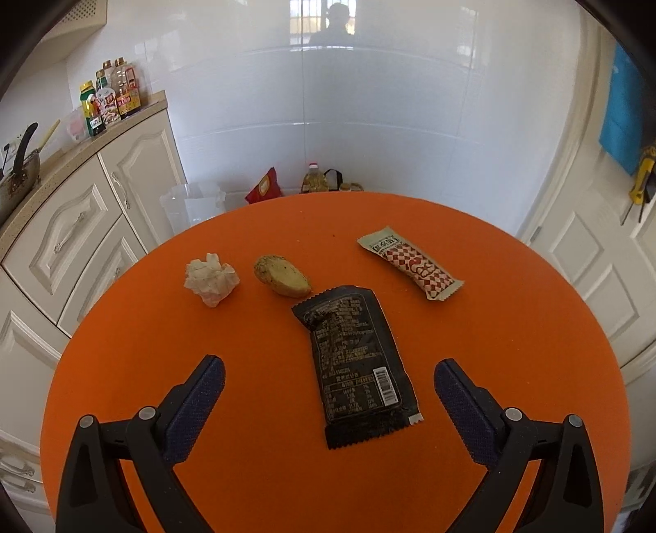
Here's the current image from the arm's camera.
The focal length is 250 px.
Pick the nearer of pixel (162, 119) and the red-and-white checked wrapper at (412, 263). Answer: The red-and-white checked wrapper at (412, 263) is nearer.
What's the front-to-back distance from pixel (318, 425) to pixel (229, 158), relative to the camera in millimeters? Answer: I'd say 807 mm.
Give the depth of the round orange table at (513, 349) relative to the camera. In millimeters, please. Answer: 185 mm from the camera.
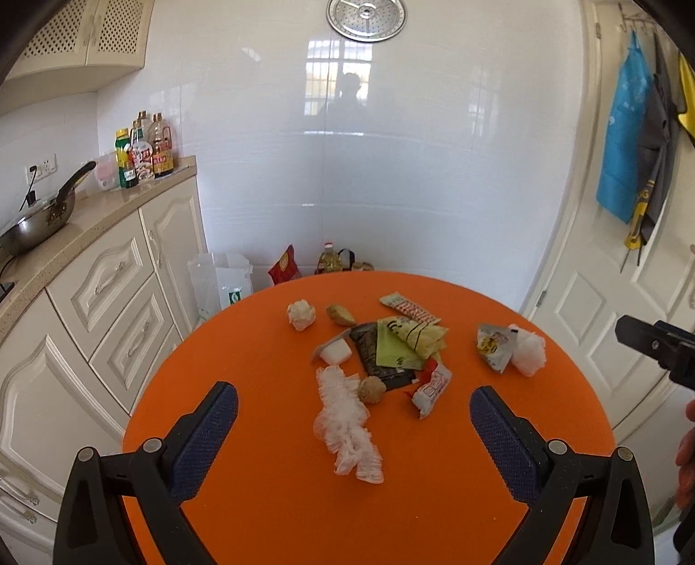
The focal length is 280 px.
Pick the nearer of pixel (349, 312) and pixel (407, 422). Answer: Pixel (407, 422) is nearer.
Give the depth of pixel (285, 173) relative to the camera. In millimeters, please. Answer: 1180 mm from the camera.
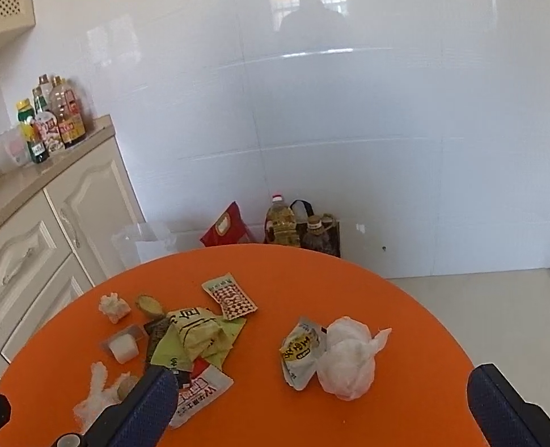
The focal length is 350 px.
Pick the nearer of the knotted white bag at (348, 359) and pixel (508, 140). Answer: The knotted white bag at (348, 359) is nearer.
Give the depth of pixel (382, 384) relative to the camera. In millimeters, please. Answer: 255 mm from the camera.
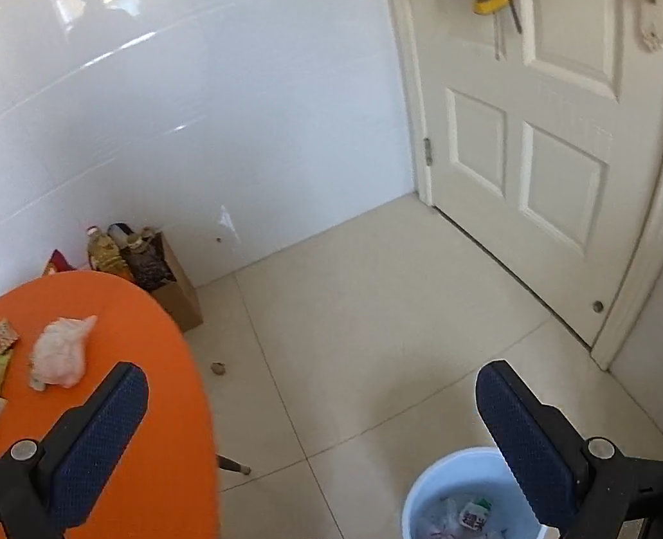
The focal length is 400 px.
Pick the nearer of pixel (368, 308) and the trash bin at (472, 519). Answer: The trash bin at (472, 519) is nearer.
Give the depth of pixel (184, 401) relative to the camera. In millimeters, please. Answer: 273 mm from the camera.
